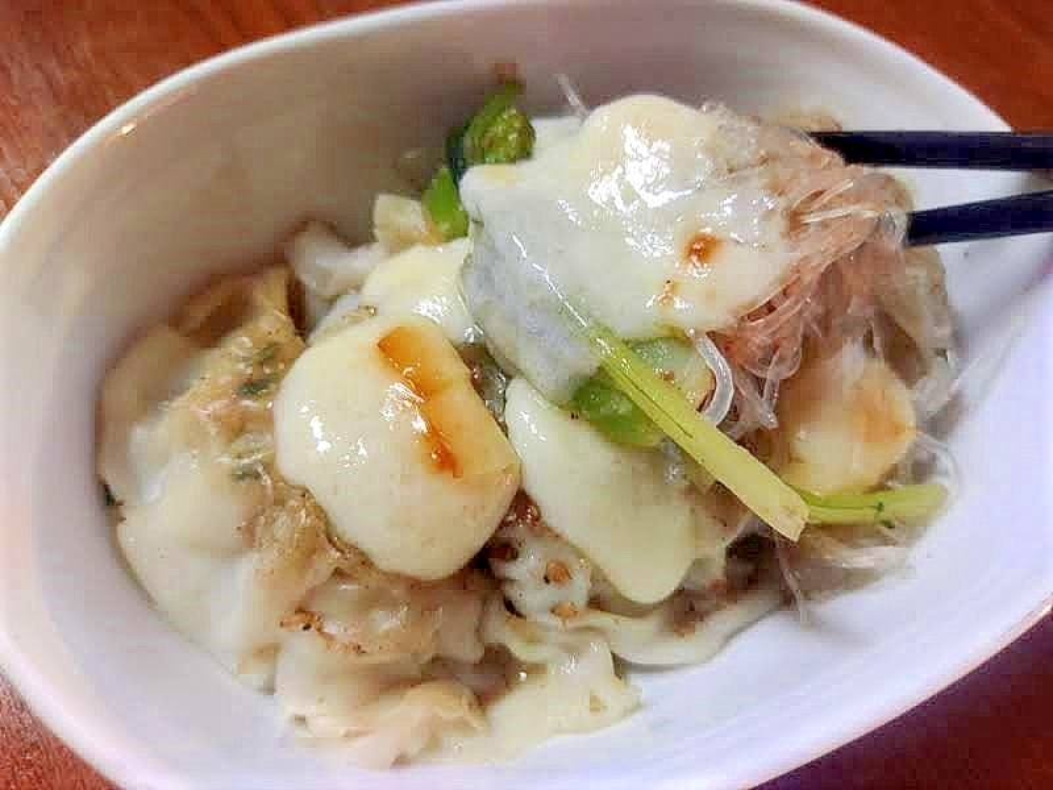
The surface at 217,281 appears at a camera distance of 32.9 cm.
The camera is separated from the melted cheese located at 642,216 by 29.2 cm.
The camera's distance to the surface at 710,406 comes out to 28.9 cm.
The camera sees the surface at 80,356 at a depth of 29.8 cm.
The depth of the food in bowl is 29.1 cm.
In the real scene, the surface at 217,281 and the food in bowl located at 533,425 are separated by 7.1 cm, point to point.
